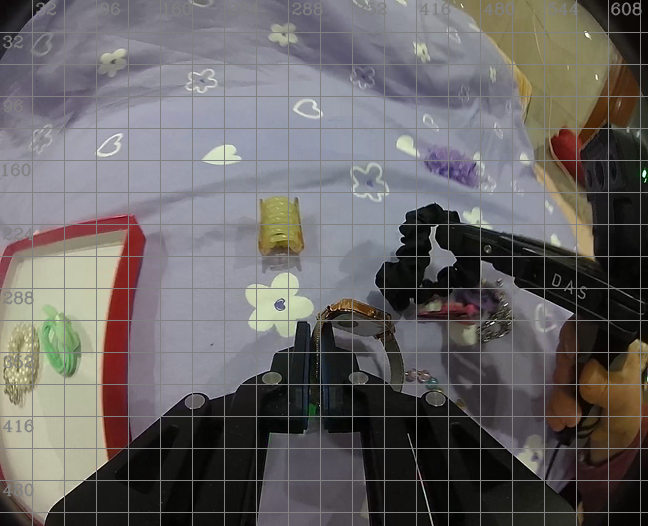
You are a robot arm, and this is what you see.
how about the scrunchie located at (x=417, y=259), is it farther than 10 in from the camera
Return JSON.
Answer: {"answer": false}
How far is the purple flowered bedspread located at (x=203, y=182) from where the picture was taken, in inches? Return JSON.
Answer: {"answer_in": 7.4}
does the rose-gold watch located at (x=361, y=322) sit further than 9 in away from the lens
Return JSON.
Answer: {"answer": false}
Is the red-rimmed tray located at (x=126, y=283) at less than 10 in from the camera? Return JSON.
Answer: {"answer": true}
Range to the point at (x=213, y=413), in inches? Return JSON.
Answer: {"answer_in": 2.6}
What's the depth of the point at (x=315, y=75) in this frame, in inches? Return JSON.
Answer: {"answer_in": 11.3}
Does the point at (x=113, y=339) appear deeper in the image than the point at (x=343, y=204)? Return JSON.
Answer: {"answer": false}
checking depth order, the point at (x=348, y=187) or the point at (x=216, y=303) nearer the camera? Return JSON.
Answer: {"answer": "point at (x=216, y=303)"}
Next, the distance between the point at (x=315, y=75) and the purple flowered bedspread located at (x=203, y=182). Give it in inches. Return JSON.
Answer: {"answer_in": 9.8}
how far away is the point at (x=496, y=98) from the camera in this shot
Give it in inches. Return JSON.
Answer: {"answer_in": 14.9}
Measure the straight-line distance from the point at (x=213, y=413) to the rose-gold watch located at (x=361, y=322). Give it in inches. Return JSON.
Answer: {"answer_in": 3.2}
